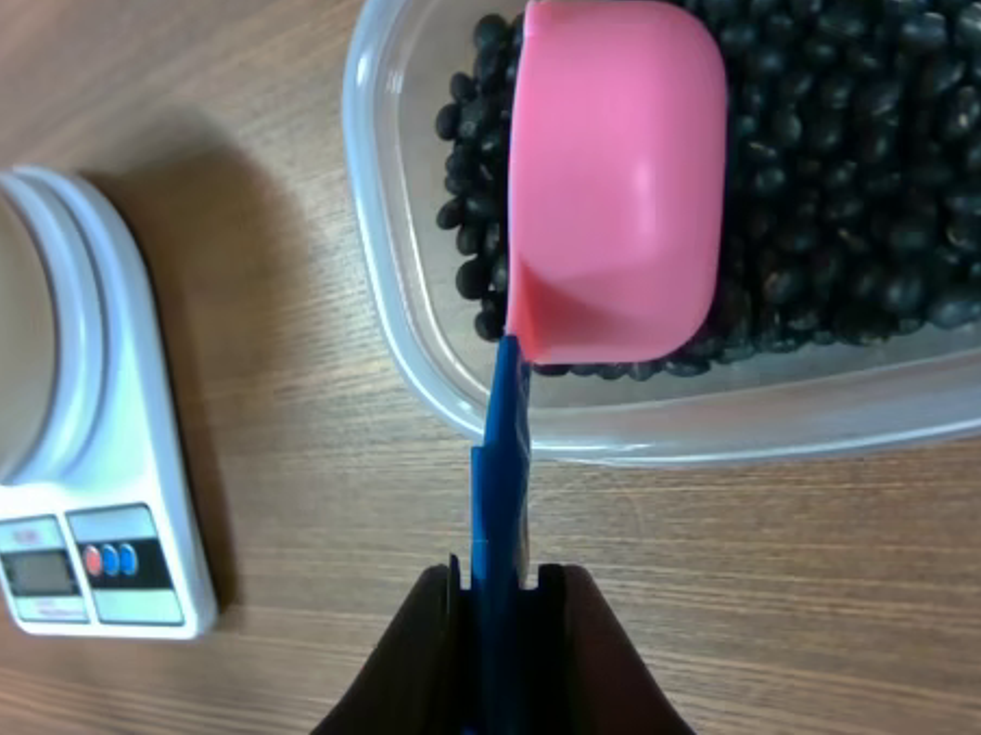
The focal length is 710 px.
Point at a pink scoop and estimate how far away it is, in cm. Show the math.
Position in the image: (619, 113)
Opposite edges: (615, 362), (620, 4)
Apparent size = sqrt((620 - 615)^2 + (362 - 4)^2) = 358 px
Physical size: about 6.6 cm
Distance from the camera = focal length * physical size / apparent size = 710 * 6.6 / 358 = 13.1 cm
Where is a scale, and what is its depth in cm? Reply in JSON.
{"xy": [90, 525], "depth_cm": 31.2}
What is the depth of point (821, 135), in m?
0.154
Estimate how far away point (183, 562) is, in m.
0.288
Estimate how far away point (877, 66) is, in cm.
14.7
